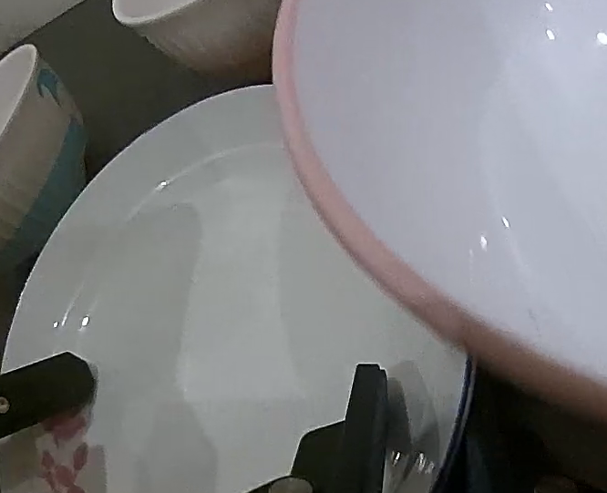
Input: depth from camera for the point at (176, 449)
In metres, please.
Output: 0.151 metres.
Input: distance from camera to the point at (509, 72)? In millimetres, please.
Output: 124 millimetres.
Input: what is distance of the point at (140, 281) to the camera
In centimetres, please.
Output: 18.5 centimetres.
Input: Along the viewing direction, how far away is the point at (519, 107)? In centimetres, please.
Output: 12.3 centimetres.
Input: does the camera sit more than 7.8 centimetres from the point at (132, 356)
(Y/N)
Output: Y.
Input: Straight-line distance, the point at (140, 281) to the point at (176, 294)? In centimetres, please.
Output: 1.8 centimetres.
